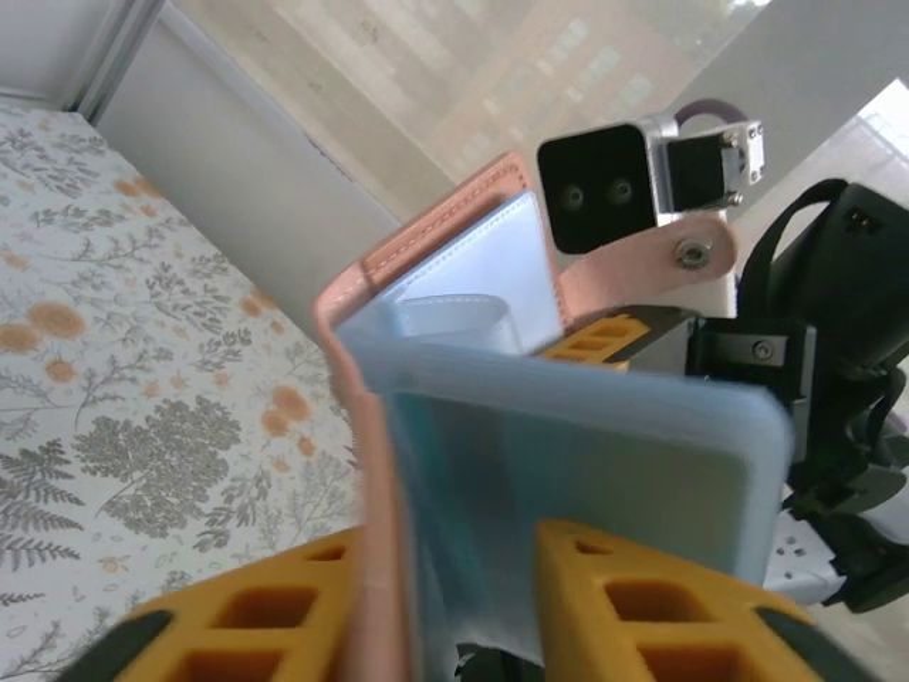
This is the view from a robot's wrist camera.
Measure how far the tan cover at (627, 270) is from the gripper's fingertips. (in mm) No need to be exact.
Estimated at 122 mm.
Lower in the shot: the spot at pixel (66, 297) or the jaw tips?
In the shot, the jaw tips appear lower than the spot at pixel (66, 297).
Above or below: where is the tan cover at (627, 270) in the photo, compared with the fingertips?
In the photo, the tan cover at (627, 270) is above the fingertips.
